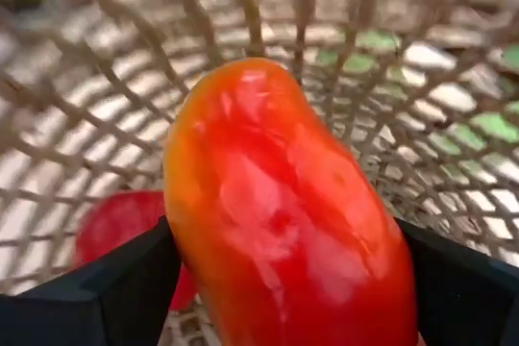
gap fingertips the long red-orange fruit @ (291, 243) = 3.5cm
